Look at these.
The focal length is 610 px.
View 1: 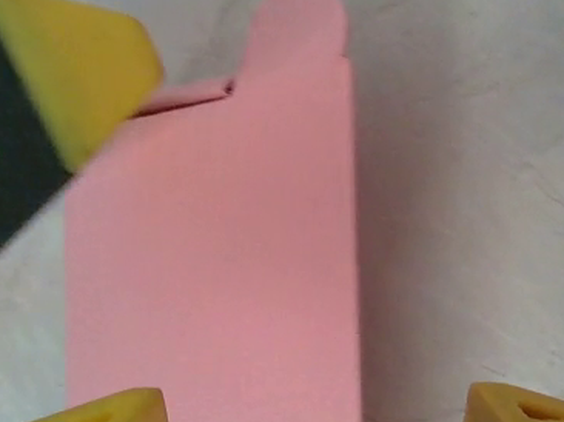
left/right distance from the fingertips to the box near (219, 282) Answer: left by 0.027 m
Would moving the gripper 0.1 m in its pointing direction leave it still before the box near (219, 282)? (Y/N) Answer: N
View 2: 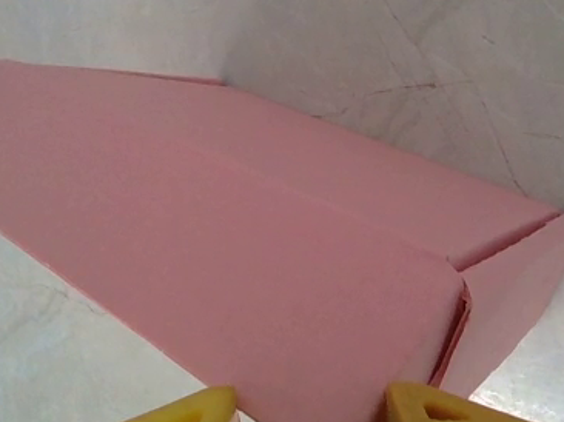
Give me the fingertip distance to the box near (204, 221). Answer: 0.044 m
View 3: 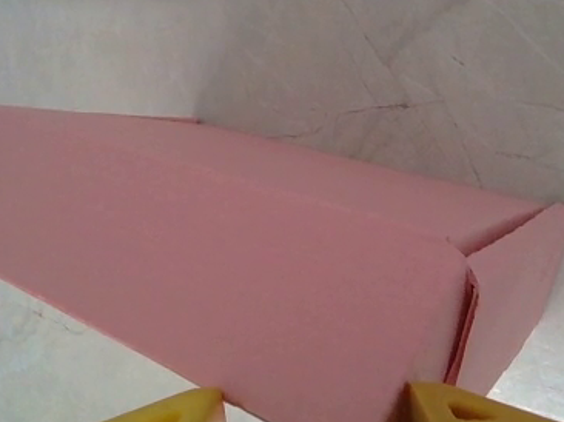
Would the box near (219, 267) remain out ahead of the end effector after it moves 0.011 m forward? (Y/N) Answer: Y
